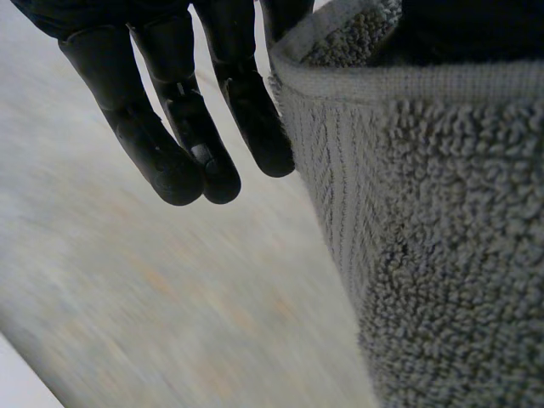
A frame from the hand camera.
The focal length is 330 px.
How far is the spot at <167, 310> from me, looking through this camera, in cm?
53.7 centimeters.
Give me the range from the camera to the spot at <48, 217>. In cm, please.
59.7 centimeters.
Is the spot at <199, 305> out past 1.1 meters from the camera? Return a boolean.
False
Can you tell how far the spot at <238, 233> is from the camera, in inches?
22.2 inches.
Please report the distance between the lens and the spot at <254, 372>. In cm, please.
49.9 centimeters.
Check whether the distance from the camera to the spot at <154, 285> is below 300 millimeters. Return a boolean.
False
